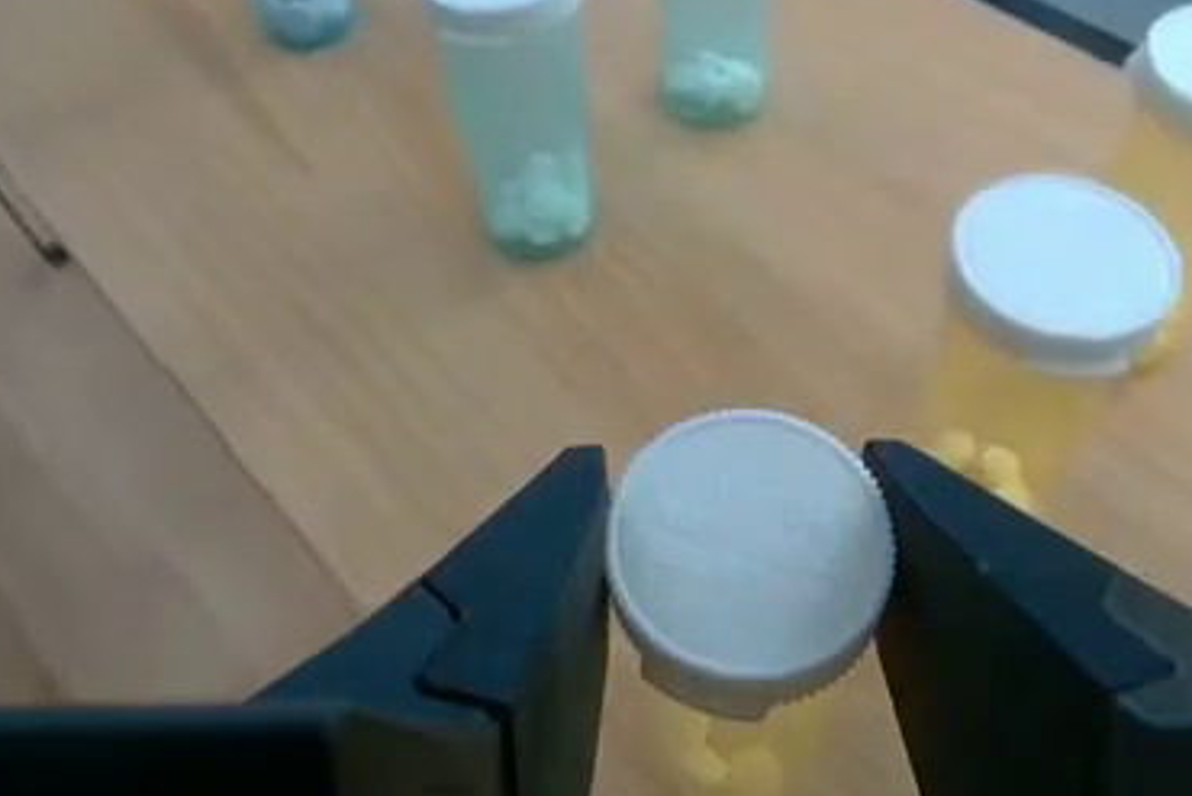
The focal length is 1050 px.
Which way the white cap located at (745, 520) moves to reach the yellow medicine bottle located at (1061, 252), left or right in the image: right.
For the yellow medicine bottle versus the white cap located at (745, 520) in the camera frame, the vertical direction is up.
